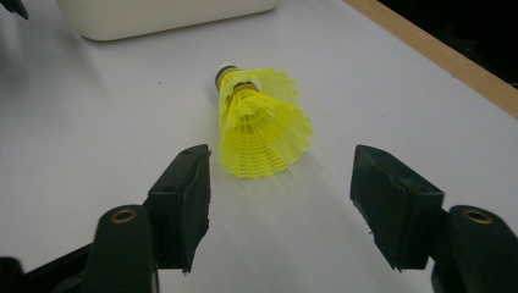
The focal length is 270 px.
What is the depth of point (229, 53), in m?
0.280
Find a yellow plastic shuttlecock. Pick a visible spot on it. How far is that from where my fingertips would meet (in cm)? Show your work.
Where the fingertips would meet: at (279, 161), depth ≈ 11.2 cm
Yellow plastic shuttlecock: at (265, 127), depth ≈ 20.8 cm
Forward = object depth - fingertip depth = 20.8 - 11.2 = 9.6 cm
Right of the fingertips ≈ -0.3 cm
Down from the fingertips ≈ -2.1 cm
Straight-line distance = √(forward² + right² + down²) = √(9.6² + (-0.3)² + (-2.1)²) = 9.8 cm
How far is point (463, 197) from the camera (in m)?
0.206
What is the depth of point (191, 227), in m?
0.075
